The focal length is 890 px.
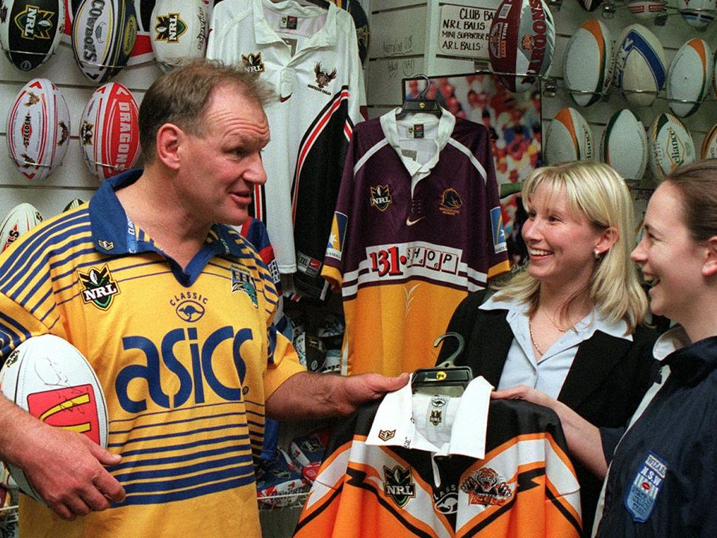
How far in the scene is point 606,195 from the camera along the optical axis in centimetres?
232

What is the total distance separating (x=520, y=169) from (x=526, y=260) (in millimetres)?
413

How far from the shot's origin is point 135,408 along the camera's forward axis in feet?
6.18

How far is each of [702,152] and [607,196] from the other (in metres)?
2.39

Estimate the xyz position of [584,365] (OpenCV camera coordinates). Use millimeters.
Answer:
(553, 237, 2174)

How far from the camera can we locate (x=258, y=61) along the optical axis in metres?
3.68

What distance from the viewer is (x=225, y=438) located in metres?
1.99

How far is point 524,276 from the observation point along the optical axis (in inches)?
97.8

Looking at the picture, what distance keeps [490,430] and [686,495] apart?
50cm

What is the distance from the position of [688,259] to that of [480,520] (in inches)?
27.2

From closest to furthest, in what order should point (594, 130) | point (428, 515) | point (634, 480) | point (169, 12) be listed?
point (634, 480) < point (428, 515) < point (169, 12) < point (594, 130)

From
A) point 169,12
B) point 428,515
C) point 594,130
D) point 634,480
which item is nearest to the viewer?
point 634,480

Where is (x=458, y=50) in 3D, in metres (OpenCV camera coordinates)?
(0.45, -0.99, 4.03)

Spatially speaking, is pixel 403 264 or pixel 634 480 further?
pixel 403 264

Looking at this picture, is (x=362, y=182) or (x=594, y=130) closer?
(x=362, y=182)

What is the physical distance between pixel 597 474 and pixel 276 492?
196cm

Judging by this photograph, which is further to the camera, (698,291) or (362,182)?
(362,182)

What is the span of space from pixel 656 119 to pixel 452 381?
9.44ft

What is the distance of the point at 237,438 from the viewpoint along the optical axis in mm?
2013

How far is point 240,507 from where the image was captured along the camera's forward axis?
6.64 ft

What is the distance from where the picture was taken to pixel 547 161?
164 inches

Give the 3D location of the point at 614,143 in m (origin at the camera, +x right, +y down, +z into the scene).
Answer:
(1.20, -0.59, 4.15)

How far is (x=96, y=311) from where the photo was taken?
74.2 inches
